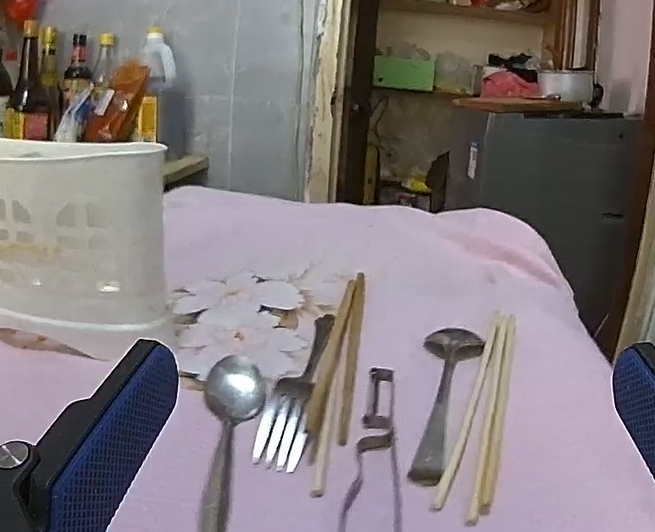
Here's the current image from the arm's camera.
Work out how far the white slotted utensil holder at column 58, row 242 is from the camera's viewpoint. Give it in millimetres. 287
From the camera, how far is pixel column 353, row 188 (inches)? 67.3
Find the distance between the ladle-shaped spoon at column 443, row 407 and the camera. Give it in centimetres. 28.4
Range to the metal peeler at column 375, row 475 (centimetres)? 23.4
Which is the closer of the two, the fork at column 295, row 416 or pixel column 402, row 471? pixel column 402, row 471
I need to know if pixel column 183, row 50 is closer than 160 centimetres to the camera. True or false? True.
